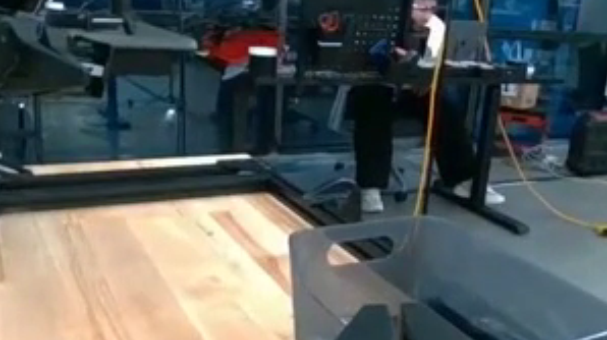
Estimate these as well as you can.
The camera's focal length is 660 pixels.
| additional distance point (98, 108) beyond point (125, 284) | 336.5 cm |
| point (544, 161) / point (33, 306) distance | 438.1 cm |
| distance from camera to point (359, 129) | 349.7 cm |
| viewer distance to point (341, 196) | 75.8 cm |
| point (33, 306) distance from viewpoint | 51.2 cm |
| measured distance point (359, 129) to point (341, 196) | 276.1 cm |
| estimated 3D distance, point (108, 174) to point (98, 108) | 327.1 cm |
